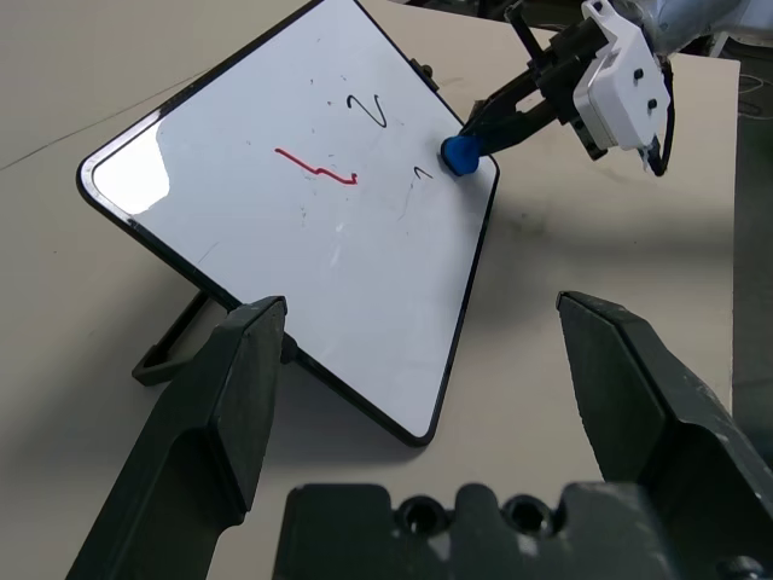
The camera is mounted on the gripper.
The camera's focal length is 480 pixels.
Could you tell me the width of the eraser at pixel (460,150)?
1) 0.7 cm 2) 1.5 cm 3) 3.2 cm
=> 3
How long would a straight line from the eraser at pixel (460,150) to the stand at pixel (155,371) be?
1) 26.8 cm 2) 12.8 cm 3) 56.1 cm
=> 1
